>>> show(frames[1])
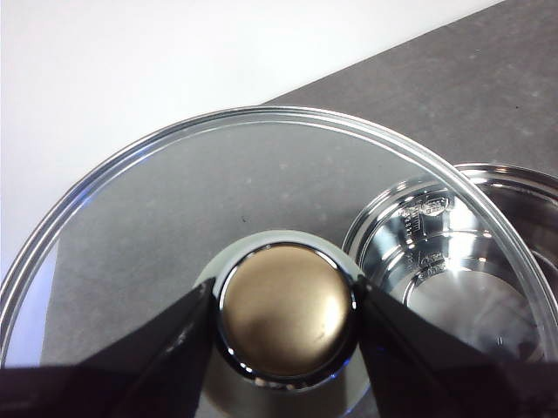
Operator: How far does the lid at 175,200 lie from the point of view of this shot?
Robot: Somewhere near 71.9 cm.
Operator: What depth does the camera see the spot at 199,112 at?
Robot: I'd say 81.0 cm.
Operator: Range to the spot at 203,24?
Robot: Depth: 69.0 cm.
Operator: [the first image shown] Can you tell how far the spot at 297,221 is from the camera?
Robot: It's about 60.5 cm away.
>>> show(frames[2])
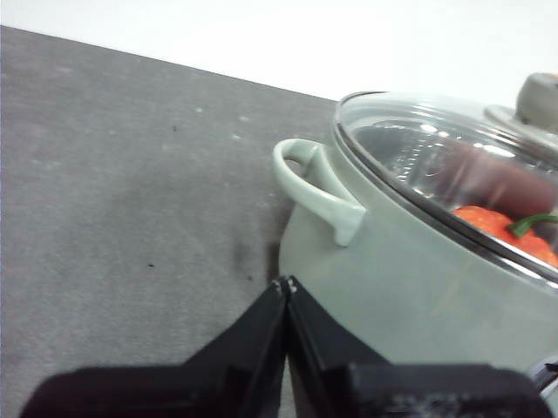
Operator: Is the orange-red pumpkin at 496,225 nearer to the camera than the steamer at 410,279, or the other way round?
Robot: The steamer is nearer.
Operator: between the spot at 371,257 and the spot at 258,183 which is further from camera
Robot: It's the spot at 258,183.
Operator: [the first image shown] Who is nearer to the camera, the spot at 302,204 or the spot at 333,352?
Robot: The spot at 333,352 is closest.
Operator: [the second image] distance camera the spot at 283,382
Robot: Estimated at 24.2 cm.
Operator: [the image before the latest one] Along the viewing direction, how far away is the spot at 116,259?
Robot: That's 66.4 cm.
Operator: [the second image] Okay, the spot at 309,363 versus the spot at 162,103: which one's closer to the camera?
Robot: That's the spot at 309,363.
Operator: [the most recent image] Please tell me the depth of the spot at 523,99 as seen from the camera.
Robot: Looks like 22.8 cm.
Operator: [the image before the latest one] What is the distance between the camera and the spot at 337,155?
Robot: I'd say 67.0 cm.
